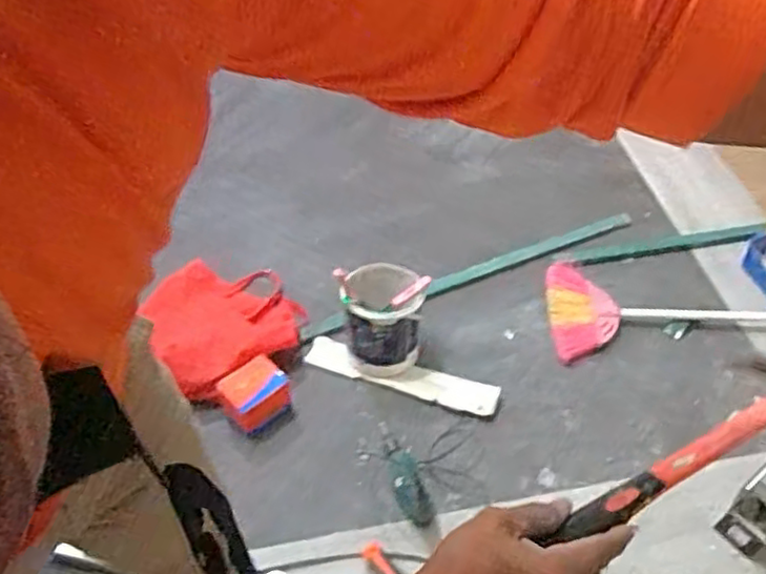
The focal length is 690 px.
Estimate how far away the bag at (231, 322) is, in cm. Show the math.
Opposite edges: (156, 356), (280, 280)
Physical size ≈ 34.2 cm
Apparent size = √((280 − 156)² + (356 − 280)²) = 145 px
Depth = focal length × physical size ÷ apparent size = 690 × 34.2 ÷ 145 = 162.7 cm
